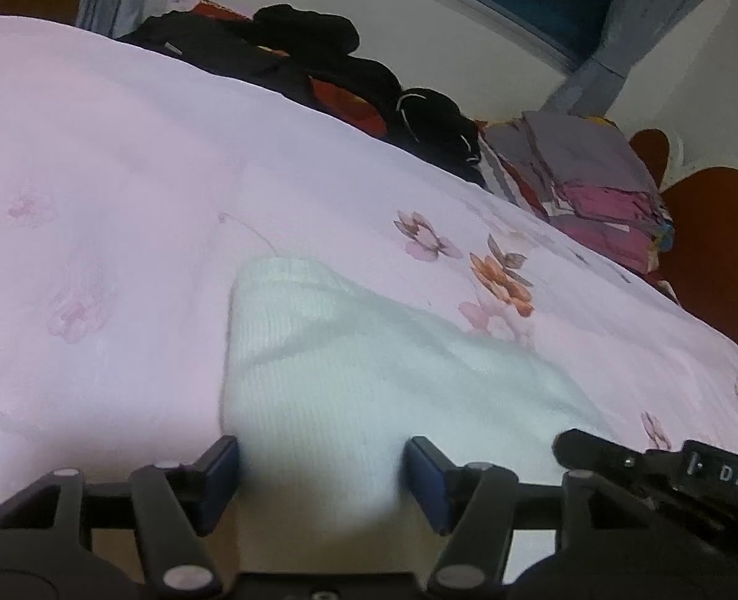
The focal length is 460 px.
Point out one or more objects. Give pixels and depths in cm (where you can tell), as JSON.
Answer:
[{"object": "white ribbed garment", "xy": [337, 362]}, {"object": "pink flowered bedspread", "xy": [27, 194], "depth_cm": 17.6}]

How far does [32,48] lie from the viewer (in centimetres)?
26.1

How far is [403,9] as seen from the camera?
150.4 centimetres

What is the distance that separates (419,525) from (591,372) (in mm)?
230

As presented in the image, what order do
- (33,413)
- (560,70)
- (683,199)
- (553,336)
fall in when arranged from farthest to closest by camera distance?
(560,70)
(683,199)
(553,336)
(33,413)

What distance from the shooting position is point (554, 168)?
141.4 centimetres

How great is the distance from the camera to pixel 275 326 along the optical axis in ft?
0.581

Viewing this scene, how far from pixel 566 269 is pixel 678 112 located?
189.1cm

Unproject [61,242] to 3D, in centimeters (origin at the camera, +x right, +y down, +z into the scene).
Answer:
(-13.5, -2.8, 17.2)

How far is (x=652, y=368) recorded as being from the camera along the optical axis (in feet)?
1.266

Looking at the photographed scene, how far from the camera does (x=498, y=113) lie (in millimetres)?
1803

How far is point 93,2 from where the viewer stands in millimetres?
1143

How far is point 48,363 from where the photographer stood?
5.41 inches

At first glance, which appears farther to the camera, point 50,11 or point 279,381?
point 50,11

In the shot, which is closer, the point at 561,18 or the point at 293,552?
the point at 293,552

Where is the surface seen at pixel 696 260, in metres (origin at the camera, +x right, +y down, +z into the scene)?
(1.198, -0.166, 1.372)

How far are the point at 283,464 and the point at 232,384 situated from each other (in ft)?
0.132

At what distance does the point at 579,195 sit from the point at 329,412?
55.47 inches
